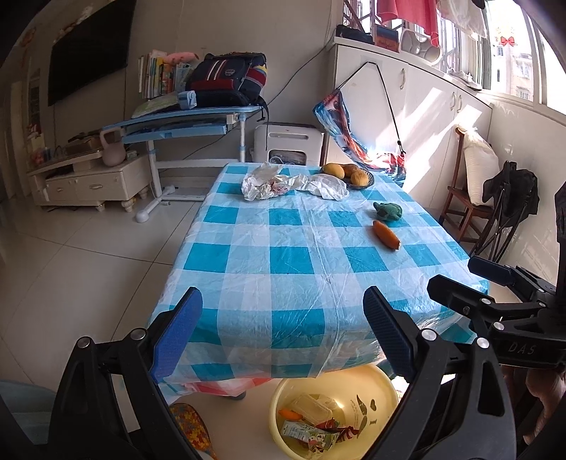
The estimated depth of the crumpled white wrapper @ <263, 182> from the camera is 43.4 cm.
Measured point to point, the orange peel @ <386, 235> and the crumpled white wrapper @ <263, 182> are 25.6 cm apart.
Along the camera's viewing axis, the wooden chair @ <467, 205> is 93.2 cm out.
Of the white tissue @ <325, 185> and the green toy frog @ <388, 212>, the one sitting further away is the white tissue.
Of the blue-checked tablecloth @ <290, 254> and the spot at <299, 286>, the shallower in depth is the spot at <299, 286>.
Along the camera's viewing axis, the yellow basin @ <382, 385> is 28.2 cm out.
